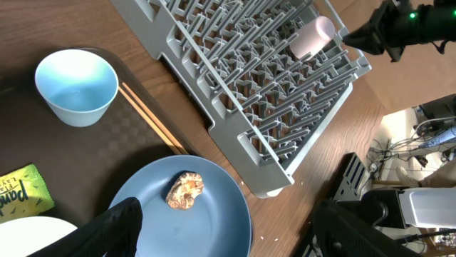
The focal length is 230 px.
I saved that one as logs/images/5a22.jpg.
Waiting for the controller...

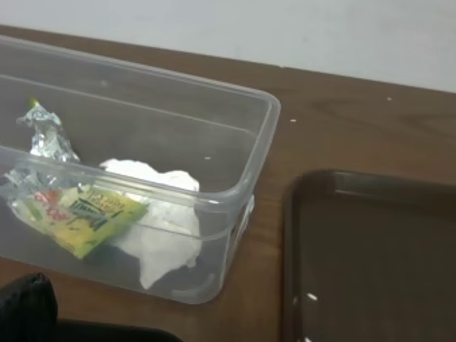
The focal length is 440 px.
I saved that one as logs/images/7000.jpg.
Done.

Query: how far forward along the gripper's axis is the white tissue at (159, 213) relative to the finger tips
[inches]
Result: 4.6 inches
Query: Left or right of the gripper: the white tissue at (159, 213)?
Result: left
